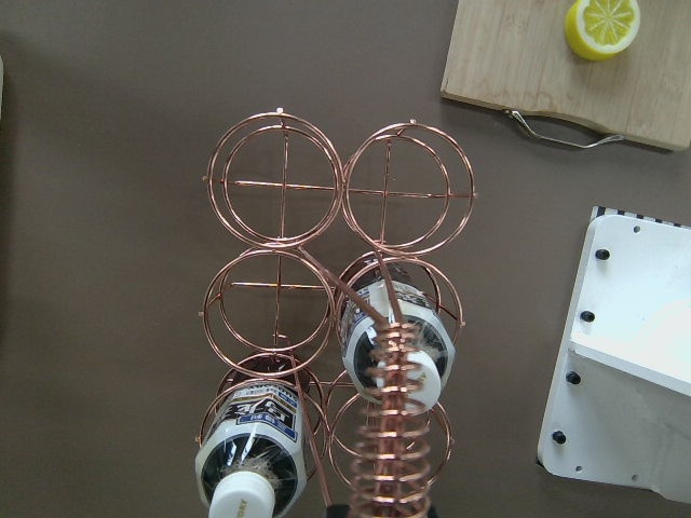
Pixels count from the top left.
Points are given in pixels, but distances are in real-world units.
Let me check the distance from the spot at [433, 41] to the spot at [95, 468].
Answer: 20.1 in
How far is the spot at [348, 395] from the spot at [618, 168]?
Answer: 13.3 in
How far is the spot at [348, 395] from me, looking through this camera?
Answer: 19.0 in
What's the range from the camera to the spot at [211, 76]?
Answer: 17.8 in
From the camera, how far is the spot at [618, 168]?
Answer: 18.9 in
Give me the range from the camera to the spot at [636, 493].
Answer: 19.9 in
